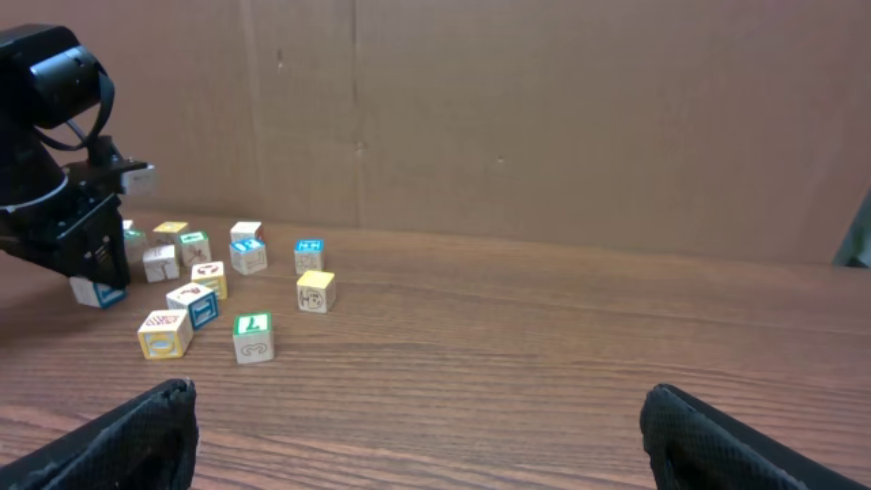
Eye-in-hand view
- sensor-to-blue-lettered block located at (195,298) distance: 0.408 m
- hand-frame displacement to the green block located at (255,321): left by 0.154 m / down by 0.148 m / forward by 0.244 m
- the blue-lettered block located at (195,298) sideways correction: left by 0.221 m
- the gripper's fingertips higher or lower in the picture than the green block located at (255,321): lower
